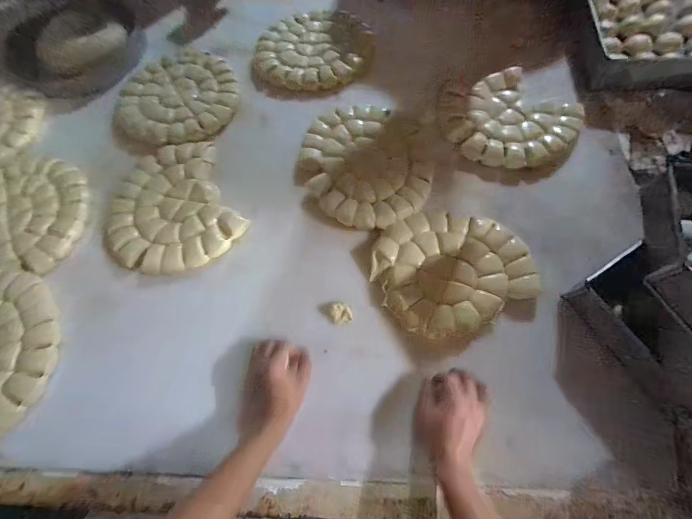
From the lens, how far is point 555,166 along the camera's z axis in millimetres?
583

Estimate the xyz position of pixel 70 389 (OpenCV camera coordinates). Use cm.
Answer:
(-44.7, 21.1, 50.7)

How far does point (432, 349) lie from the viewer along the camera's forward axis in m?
0.482

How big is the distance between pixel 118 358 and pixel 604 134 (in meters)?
1.020

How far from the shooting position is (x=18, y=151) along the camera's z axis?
0.723 m

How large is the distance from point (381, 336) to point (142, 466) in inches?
15.52

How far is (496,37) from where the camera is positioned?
2.609ft

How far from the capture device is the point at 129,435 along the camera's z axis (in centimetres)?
55.7

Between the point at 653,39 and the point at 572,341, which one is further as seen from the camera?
the point at 653,39

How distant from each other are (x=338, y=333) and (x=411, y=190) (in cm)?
29.0

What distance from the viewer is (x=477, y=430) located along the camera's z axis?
0.415 m

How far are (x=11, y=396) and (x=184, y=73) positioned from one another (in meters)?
0.718

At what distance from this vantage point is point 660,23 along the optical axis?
69.1 cm

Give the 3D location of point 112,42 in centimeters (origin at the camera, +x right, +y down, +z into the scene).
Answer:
(-59.7, -55.5, 79.6)

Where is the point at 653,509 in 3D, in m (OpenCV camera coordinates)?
(0.396, 0.322, 0.401)

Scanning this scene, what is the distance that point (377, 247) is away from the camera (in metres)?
0.538

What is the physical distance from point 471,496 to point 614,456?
8.94 inches

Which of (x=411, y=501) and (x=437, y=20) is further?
(x=437, y=20)

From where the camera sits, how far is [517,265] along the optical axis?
0.511m

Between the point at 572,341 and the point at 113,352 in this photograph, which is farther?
the point at 113,352

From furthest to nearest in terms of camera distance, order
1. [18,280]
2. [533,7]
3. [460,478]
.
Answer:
[533,7] → [18,280] → [460,478]

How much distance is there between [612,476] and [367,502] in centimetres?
33.1

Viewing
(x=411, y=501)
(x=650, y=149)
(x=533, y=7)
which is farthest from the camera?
(x=533, y=7)
